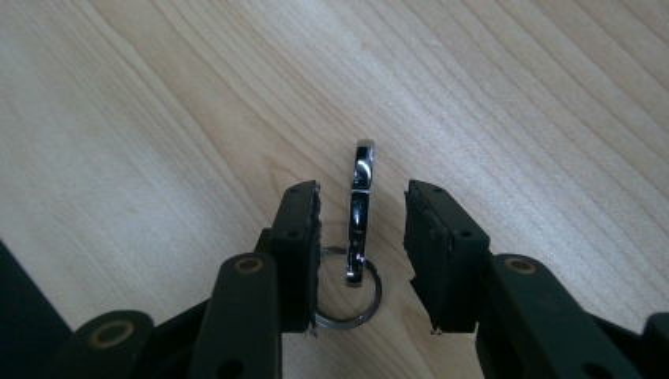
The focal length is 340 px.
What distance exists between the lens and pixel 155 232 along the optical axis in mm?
131

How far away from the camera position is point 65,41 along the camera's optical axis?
137mm

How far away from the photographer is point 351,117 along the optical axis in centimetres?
12.7

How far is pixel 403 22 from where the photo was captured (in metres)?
0.127

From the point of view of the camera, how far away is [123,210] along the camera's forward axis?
0.433ft

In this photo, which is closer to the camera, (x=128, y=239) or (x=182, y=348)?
(x=182, y=348)

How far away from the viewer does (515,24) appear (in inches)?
4.89

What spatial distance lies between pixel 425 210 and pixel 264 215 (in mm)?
65

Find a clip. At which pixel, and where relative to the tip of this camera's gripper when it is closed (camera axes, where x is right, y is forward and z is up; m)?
[360,213], offset (0.000, -0.003, -0.001)

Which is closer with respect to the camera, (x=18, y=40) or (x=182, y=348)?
(x=182, y=348)

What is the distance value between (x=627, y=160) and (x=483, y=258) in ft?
0.294

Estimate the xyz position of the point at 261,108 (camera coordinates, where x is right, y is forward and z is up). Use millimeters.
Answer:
(-27, 130, 31)

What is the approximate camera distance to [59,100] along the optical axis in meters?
0.136

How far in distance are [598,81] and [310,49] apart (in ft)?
0.343

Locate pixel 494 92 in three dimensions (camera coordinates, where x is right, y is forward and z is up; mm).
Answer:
(58, 124, 35)

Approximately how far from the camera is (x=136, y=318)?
57mm

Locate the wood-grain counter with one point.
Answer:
(512, 95)

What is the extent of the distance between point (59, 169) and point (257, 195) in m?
0.081
